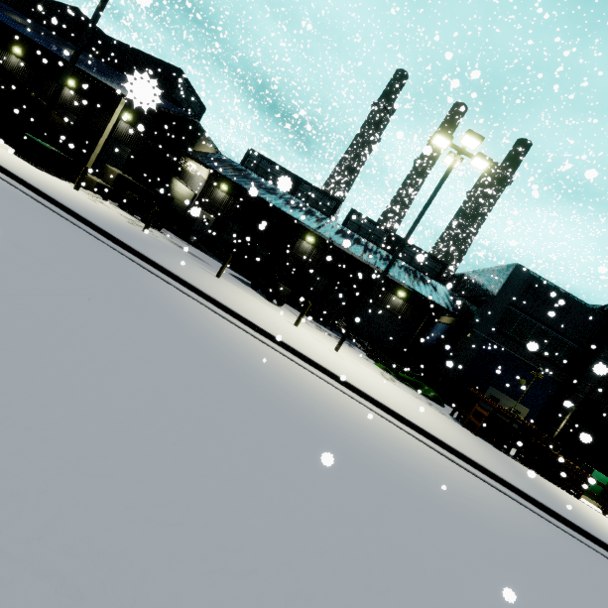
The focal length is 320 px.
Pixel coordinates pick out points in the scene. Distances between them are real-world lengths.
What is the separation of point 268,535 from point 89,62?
84.5 feet

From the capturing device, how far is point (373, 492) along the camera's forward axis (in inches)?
175

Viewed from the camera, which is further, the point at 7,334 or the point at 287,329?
the point at 287,329

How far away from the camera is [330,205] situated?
3183cm

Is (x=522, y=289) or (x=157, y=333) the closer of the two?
(x=157, y=333)

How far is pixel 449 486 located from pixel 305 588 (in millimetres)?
5360

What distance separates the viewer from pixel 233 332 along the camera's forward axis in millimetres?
8101

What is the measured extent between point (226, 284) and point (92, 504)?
39.2ft

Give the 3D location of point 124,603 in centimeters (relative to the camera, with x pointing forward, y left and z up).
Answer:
(169, 98, -163)

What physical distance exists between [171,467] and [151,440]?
344 mm

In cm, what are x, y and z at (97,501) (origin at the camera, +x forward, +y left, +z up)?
(212, 140, -134)

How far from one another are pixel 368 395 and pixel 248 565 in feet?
23.6

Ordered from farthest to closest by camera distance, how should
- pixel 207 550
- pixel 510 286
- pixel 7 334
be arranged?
pixel 510 286 > pixel 7 334 > pixel 207 550

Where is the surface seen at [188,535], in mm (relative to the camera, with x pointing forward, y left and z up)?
(2265, 835, -1676)

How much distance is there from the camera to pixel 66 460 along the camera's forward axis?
7.40ft

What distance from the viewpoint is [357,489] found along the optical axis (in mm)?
4284

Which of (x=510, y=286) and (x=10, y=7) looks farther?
(x=10, y=7)

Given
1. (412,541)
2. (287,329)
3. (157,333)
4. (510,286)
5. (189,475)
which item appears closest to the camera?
(189,475)

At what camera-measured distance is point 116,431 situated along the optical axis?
2.78 metres

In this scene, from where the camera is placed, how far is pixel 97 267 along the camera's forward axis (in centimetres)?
676

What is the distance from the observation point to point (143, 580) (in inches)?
72.3

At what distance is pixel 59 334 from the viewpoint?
3.65 metres

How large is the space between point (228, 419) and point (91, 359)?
5.73 feet
